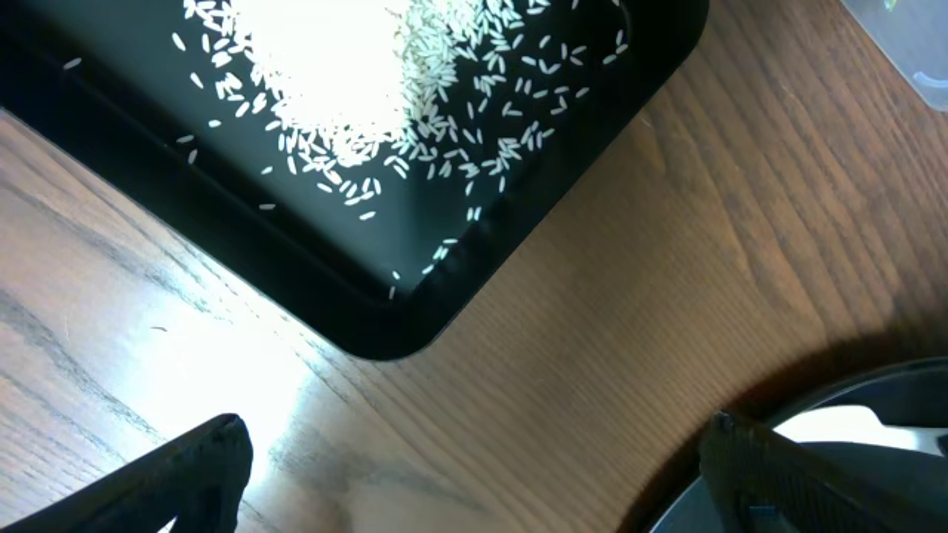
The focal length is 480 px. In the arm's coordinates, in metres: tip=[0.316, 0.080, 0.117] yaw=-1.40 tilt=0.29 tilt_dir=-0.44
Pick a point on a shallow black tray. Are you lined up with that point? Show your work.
Shallow black tray: pixel (317, 258)
Going straight down, the gripper lands at: (431, 292)
Offset right in the image: about -0.047 m
Offset up in the image: about 0.012 m
Image right, in the arm's axes = (cos(yaw), sin(yaw)) = (cos(-1.40), sin(-1.40)) = (0.170, -0.985)
Image up, in the arm's axes = (-sin(yaw), cos(yaw)) = (0.985, 0.170)
Move = offset right * image right + offset up * image up = -0.047 * (0.170, -0.985) + 0.012 * (0.985, 0.170) = (0.004, 0.048) m
Goal = tip + move = (0.316, 0.080) + (0.004, 0.048) = (0.320, 0.128) m
Length of the move = sqrt(0.004^2 + 0.048^2) = 0.048 m
Lined up (within 0.02 m)? 0.048 >= 0.02, so no
